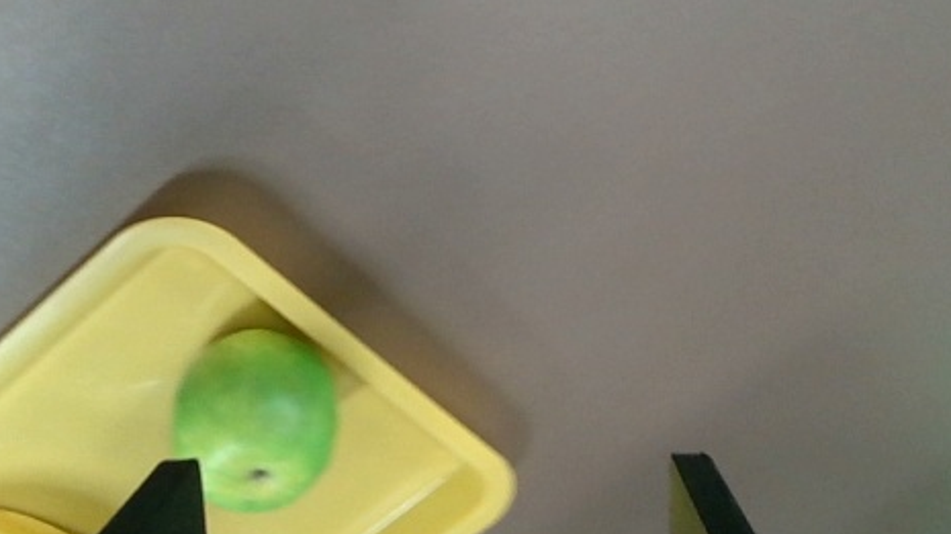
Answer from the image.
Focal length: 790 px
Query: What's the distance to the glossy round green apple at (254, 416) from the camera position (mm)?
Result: Around 350 mm.
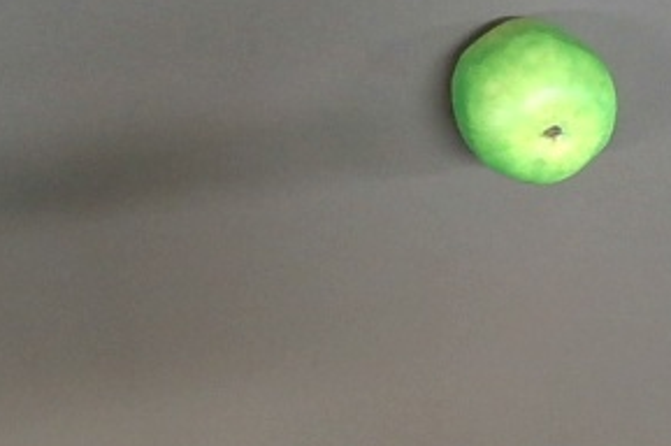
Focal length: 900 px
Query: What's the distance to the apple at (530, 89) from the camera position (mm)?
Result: Around 423 mm.
